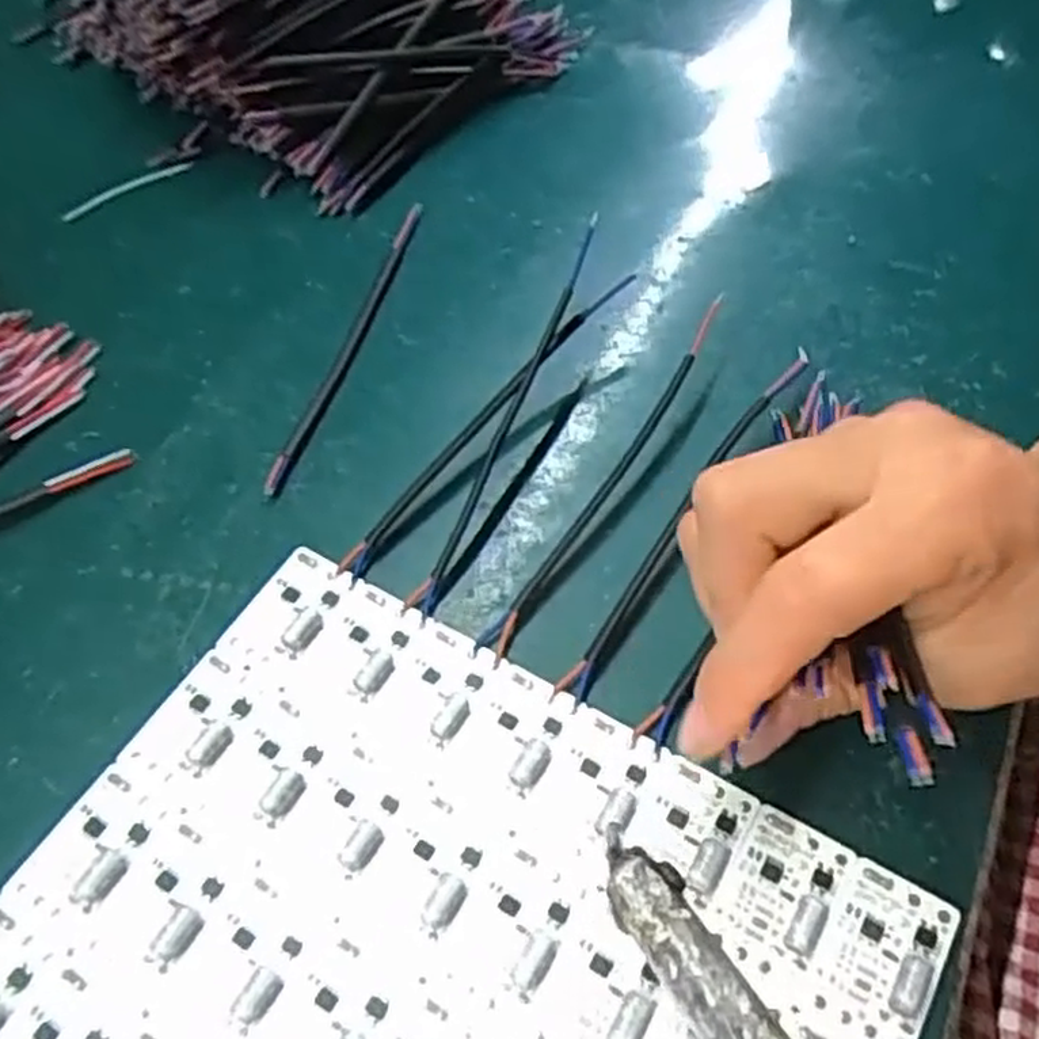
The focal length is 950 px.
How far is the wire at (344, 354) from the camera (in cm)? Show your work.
Opposite edges: (421, 210), (266, 499)
Actual size ≈ 11.6 cm
Apparent size = √((421 − 266)² + (499 − 210)²) = 328 px
Depth = focal length × actual size / apparent size = 950 × 11.6 / 328 = 33.6 cm
